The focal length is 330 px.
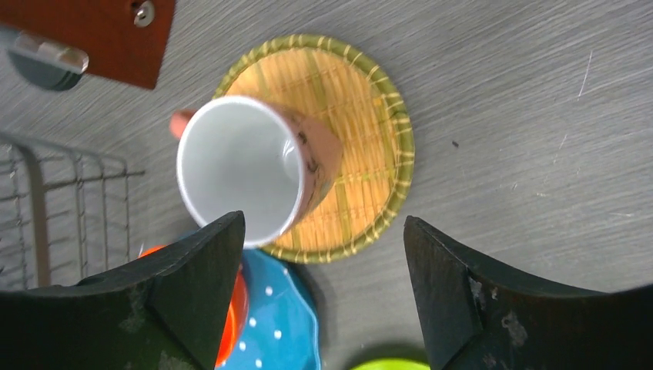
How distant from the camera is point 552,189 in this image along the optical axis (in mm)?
229

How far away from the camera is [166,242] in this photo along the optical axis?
0.36 m

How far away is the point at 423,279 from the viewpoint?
0.394 ft

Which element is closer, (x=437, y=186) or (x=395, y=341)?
(x=437, y=186)

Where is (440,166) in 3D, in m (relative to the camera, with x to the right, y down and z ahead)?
(0.085, -0.015, 0.251)

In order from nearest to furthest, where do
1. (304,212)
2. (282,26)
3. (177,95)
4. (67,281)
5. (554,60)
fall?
(304,212) < (554,60) < (282,26) < (177,95) < (67,281)

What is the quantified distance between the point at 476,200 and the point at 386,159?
7.4 centimetres

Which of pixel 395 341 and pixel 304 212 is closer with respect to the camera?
pixel 304 212

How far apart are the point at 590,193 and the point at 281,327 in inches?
10.66

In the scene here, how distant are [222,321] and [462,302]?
8.5cm

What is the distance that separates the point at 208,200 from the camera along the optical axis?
0.641 feet

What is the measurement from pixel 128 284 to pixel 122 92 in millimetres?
335

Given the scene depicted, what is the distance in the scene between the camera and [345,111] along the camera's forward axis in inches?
10.02

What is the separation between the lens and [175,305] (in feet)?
0.28

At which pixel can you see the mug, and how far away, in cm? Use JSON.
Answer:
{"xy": [246, 173], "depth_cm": 22.4}

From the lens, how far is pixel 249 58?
263 millimetres

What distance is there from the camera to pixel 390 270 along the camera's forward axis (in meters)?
0.28

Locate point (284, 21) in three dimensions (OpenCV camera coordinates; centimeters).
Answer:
(-3.6, -13.4, 27.0)
